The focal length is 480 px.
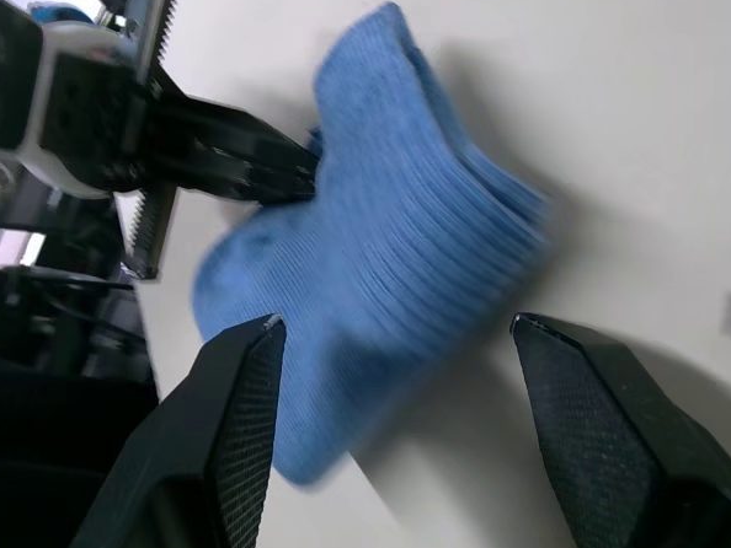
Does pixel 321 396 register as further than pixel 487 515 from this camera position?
Yes

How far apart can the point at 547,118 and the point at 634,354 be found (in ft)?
0.189

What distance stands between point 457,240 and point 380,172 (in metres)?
0.027

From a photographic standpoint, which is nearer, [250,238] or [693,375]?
[693,375]

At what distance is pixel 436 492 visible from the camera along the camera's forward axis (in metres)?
0.105

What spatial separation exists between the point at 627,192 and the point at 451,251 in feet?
0.121

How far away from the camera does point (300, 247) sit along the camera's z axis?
0.472 feet

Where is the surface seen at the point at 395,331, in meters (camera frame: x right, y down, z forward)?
(0.006, 0.012, 0.099)

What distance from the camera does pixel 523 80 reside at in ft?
0.392

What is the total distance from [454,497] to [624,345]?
4.8 centimetres

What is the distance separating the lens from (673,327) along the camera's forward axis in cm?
8.1

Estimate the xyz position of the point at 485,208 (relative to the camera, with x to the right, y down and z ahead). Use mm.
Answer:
(22, -12, 88)

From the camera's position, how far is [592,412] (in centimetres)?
7.3

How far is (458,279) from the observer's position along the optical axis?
0.094 meters

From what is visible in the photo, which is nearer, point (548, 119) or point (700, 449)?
point (700, 449)

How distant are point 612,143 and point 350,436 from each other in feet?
0.290

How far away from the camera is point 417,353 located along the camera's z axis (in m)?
0.100

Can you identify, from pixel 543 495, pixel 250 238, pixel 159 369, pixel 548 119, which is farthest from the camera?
pixel 159 369

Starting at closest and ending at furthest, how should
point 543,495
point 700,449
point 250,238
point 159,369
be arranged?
point 700,449, point 543,495, point 250,238, point 159,369

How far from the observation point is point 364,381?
108mm

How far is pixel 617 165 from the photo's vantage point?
0.319ft

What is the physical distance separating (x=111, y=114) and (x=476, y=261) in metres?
0.137

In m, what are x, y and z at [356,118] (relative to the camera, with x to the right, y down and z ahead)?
(-0.003, -0.040, 0.124)
